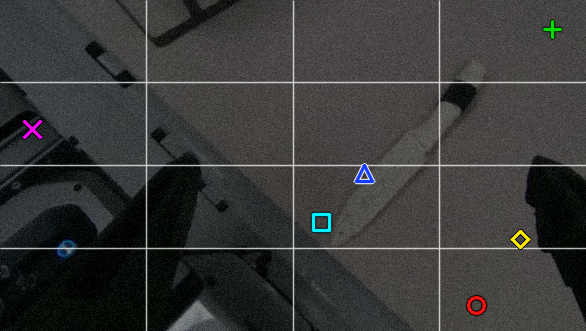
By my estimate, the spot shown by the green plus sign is 31.8 cm from the camera.
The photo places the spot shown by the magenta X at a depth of 42.9 cm.
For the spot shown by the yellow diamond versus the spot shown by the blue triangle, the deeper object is the spot shown by the blue triangle.
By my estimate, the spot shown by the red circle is 25.5 cm from the camera.
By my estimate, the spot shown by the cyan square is 30.2 cm from the camera.
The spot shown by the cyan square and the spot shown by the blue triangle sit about 4.6 cm from each other.
